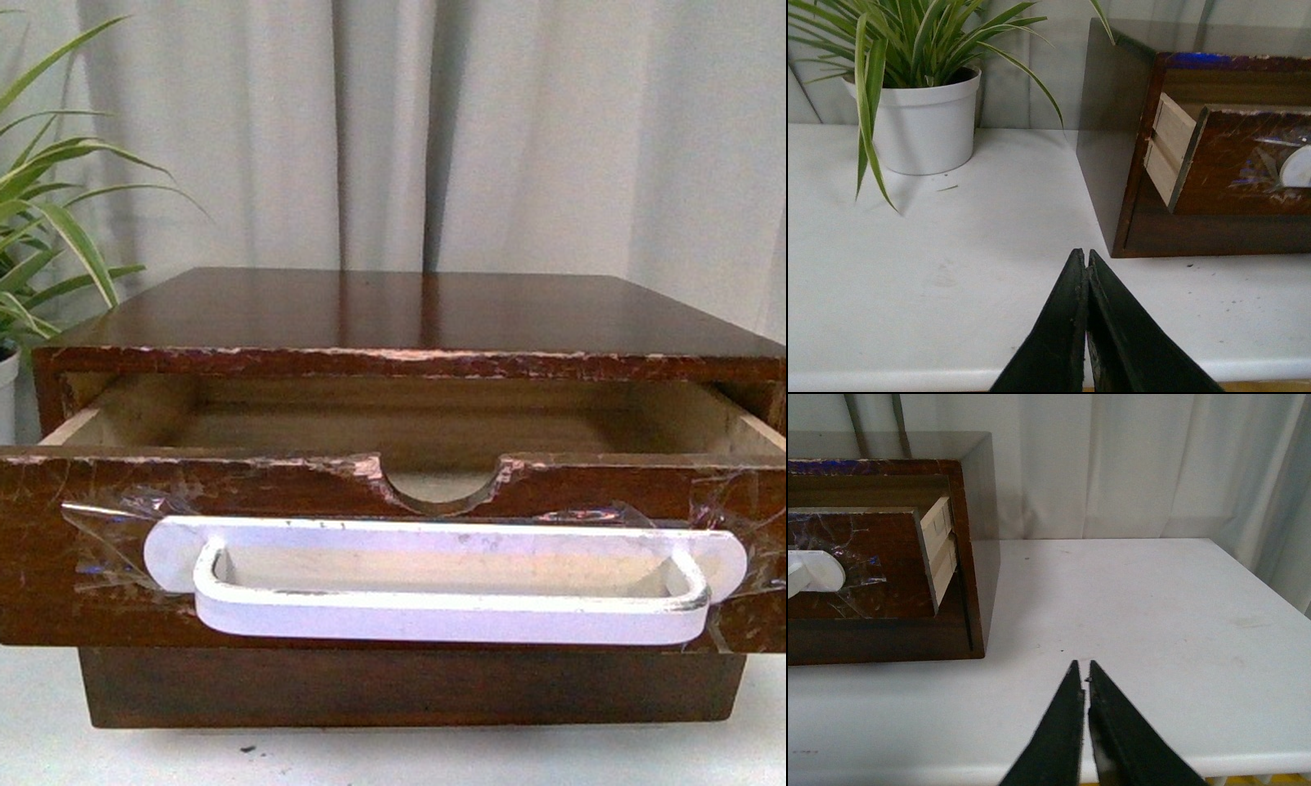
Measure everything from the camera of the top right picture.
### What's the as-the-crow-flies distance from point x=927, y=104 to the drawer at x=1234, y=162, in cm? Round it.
32 cm.

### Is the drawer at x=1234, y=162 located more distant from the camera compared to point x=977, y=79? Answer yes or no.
No.

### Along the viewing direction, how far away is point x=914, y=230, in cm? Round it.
35 cm.

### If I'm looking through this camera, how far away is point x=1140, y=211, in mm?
292 mm.

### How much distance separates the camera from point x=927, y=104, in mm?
374 mm.

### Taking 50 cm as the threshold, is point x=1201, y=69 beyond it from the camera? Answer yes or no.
No.

